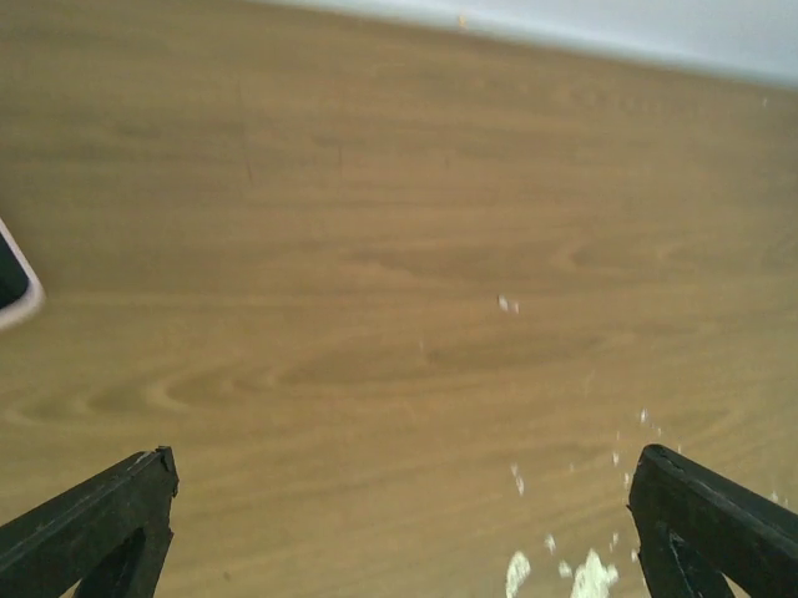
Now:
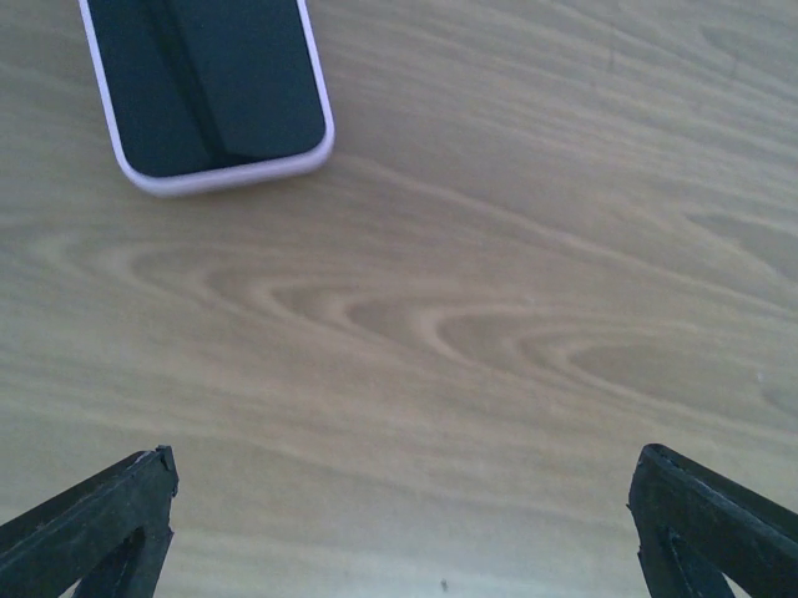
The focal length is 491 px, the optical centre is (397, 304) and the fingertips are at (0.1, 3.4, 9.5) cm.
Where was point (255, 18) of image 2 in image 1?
out of view
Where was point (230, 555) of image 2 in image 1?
out of view
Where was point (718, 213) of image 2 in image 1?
[359, 250]
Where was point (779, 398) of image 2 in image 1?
[440, 355]
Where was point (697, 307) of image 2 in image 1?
[362, 313]
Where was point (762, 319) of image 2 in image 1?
[412, 307]
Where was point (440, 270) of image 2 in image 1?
[158, 351]
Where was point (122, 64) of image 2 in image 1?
out of view
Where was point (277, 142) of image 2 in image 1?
out of view
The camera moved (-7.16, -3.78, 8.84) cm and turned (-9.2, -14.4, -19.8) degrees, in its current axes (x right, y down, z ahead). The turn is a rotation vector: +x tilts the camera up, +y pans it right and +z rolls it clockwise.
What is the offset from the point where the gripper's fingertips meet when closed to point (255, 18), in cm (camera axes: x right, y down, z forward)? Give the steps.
Same point in image 1: out of view, so can't triangulate
Estimated depth ≈ 17.5 cm
Right of the camera = (x - centre x) × depth / focal length = (255 - 397) × 17.5 / 491 = -5.1 cm
Down from the camera = (y - centre y) × depth / focal length = (18 - 304) × 17.5 / 491 = -10.2 cm
From the fingertips = (right, down, depth) - fingertips = (-5.1, -10.2, 17.5) - (0.1, 3.4, 9.5) = (-5.2, -13.6, 8.0) cm
Between the fingers? no
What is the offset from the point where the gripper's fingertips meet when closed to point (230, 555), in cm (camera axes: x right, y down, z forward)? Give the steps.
Same point in image 1: out of view, so can't triangulate
Estimated depth ≈ 17.0 cm
Right of the camera ≈ -5.9 cm
Down from the camera ≈ 8.8 cm
From the fingertips = (right, down, depth) - fingertips = (-5.9, 8.8, 17.0) - (0.1, 3.4, 9.5) = (-6.0, 5.4, 7.5) cm
Between the fingers? no
